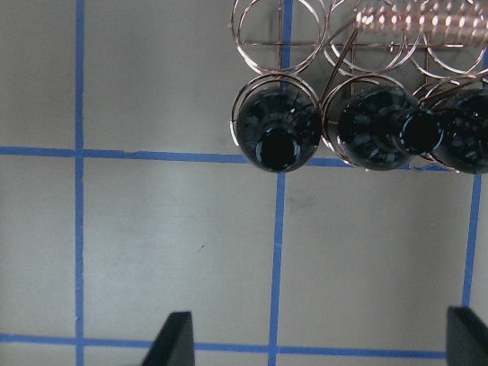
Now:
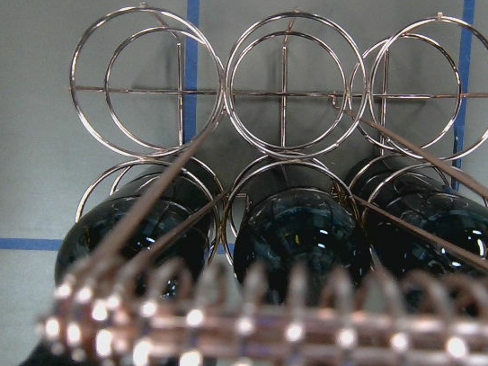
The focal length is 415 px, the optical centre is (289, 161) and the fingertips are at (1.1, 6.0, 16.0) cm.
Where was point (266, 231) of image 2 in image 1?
[358, 108]
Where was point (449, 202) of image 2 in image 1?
[479, 89]
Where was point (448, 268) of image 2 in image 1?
[476, 125]
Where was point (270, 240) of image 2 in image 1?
[363, 111]
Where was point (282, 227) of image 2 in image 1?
[369, 103]
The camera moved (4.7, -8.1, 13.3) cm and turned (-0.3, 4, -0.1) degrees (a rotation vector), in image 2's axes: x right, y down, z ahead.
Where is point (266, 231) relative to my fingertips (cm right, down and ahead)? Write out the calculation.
Match in image 1: (358, 108)
Lens distortion: small
Without the rotation = (358, 108) rotated by (0.3, -4, 0.1) degrees = (329, 106)
Shift in y = 106 - 231 = -125 px
Pixels from centre = 106 - 161 = -55 px
Depth = (focal length * move down - pixels from centre * move ahead) / shift = (415 * (-8.1) - (-55) * 13.3) / (-125) = (-3361.5 - (-731.5)) / (-125) = -2630 / (-125) = 21.0 cm
Right of the camera = (x - centre x) * depth / focal length = (266 - 289) * 21.0 / 415 = -1.2 cm
Down from the camera = (y - centre y) * depth / focal length = (231 - 161) * 21.0 / 415 = 3.5 cm
Offset = (right, down, depth) - fingertips = (-1.2, 3.5, 21.0) - (1.1, 6.0, 16.0) = (-2.3, -2.5, 5.0) cm
Is that point where the fingertips would close? no
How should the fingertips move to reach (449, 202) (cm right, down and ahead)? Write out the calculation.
Match in image 1: (479, 89)
Lens distortion: small
Without the rotation = (479, 89) rotated by (0.3, -4, 0.1) degrees = (445, 89)
Shift in y = 89 - 202 = -113 px
Pixels from centre = 89 - 161 = -72 px
Depth = (focal length * move down - pixels from centre * move ahead) / shift = (415 * (-8.1) - (-72) * 13.3) / (-113) = (-3361.5 - (-957.6)) / (-113) = -2403.9 / (-113) = 21.3 cm
Right of the camera = (x - centre x) * depth / focal length = (449 - 289) * 21.3 / 415 = 8.2 cm
Down from the camera = (y - centre y) * depth / focal length = (202 - 161) * 21.3 / 415 = 2.1 cm
Offset = (right, down, depth) - fingertips = (8.2, 2.1, 21.3) - (1.1, 6.0, 16.0) = (7.1, -3.9, 5.3) cm
Is that point where the fingertips would close? no
